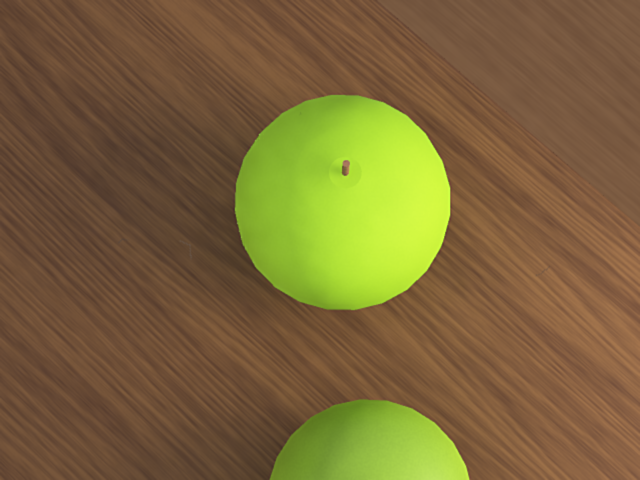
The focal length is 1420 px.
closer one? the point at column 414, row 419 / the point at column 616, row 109 point at column 414, row 419
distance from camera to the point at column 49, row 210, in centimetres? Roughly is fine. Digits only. 56
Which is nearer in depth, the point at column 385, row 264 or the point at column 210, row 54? point at column 385, row 264
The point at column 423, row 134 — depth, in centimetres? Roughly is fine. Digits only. 51
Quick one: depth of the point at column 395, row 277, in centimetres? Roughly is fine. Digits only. 50
